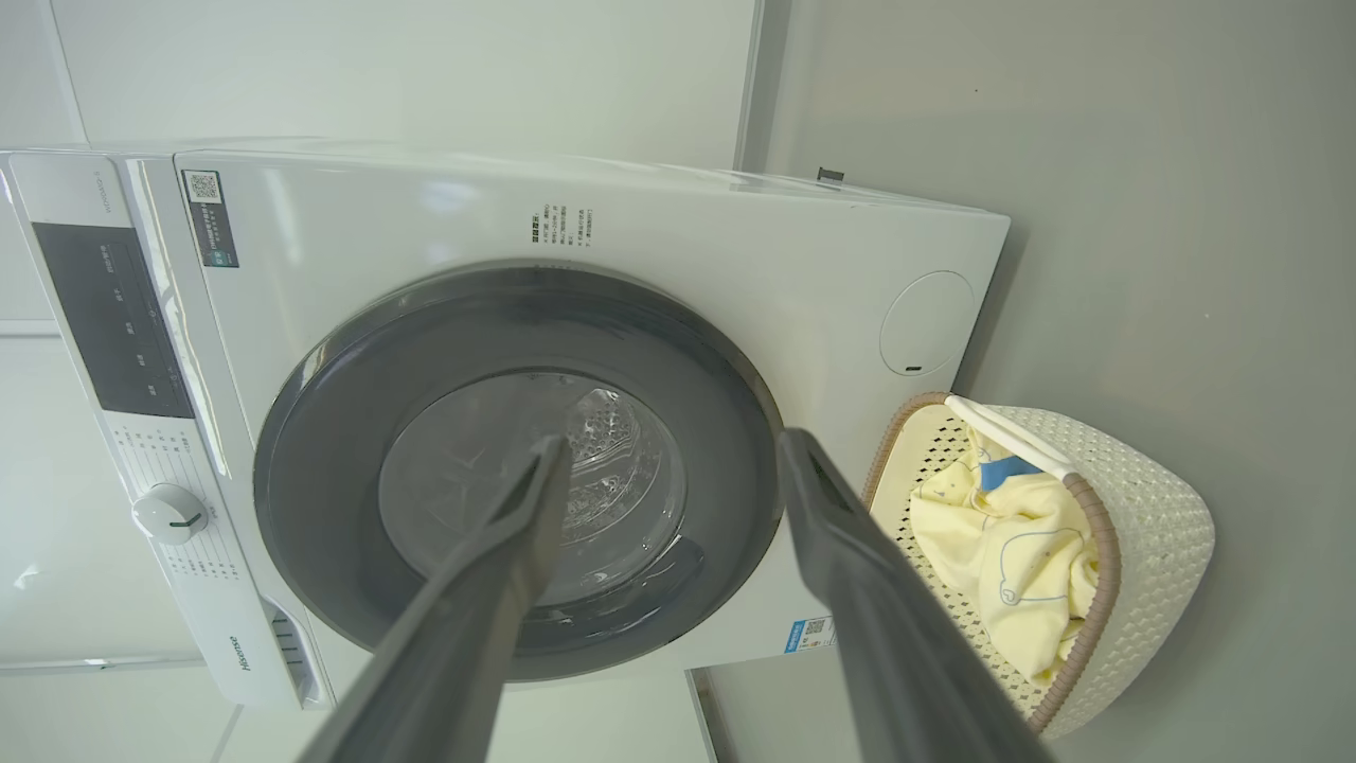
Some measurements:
A gripper closing on the round knob needs an opening of about 53 mm.
The depth of the round knob is 439 mm.
